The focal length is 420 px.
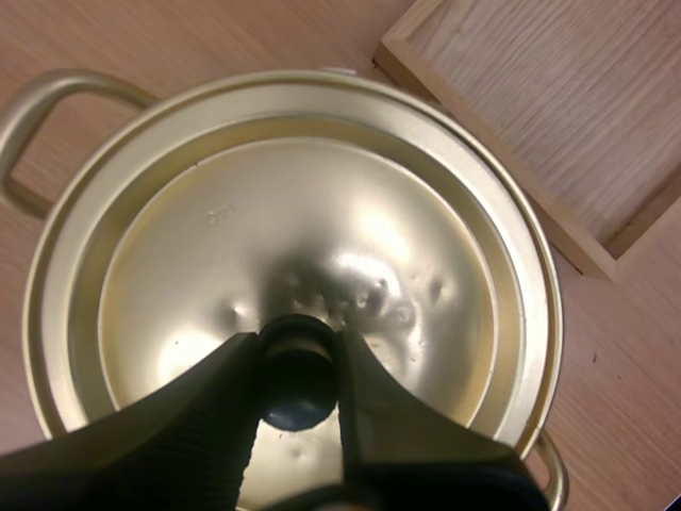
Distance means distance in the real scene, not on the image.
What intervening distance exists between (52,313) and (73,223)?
0.095 ft

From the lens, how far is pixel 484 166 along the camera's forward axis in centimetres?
12.6

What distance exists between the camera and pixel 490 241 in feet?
0.44

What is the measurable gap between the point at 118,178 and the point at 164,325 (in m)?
0.05

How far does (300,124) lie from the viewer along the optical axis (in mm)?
130

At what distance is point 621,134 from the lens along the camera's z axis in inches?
8.15

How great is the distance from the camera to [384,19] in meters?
0.20

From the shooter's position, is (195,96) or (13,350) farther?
(13,350)

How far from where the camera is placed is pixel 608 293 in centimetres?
22.7

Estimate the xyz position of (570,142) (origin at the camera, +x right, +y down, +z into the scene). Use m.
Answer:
(0.112, -0.056, 0.206)

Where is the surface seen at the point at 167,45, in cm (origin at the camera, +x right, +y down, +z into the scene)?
(-8.7, -10.0, 19.7)

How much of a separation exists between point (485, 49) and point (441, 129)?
10.2 cm

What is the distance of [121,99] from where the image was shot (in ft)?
0.42

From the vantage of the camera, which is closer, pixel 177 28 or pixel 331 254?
pixel 331 254

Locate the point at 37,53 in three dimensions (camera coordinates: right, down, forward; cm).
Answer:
(-14.6, -9.5, 19.4)

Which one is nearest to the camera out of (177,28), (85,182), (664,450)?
(85,182)

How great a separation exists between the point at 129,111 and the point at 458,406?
0.20 m

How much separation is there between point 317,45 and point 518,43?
0.10 metres

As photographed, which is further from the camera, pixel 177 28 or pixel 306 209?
pixel 177 28

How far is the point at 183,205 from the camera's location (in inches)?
5.24

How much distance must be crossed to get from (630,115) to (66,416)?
272mm

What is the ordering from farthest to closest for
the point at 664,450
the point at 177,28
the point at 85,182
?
1. the point at 664,450
2. the point at 177,28
3. the point at 85,182

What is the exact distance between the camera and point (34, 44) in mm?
193
